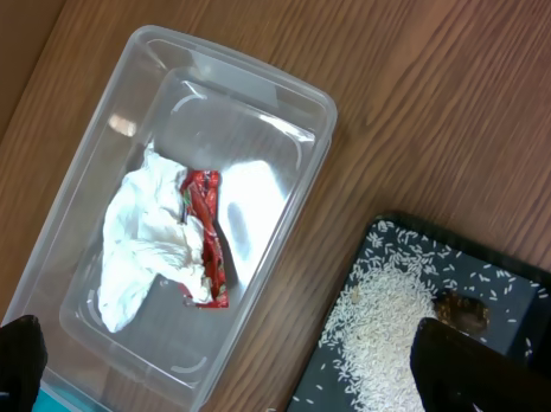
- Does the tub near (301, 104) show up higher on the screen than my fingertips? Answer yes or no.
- yes
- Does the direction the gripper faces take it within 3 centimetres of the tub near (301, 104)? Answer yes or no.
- no
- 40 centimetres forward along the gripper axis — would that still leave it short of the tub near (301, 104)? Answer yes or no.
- no
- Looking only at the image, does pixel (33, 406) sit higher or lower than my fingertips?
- lower
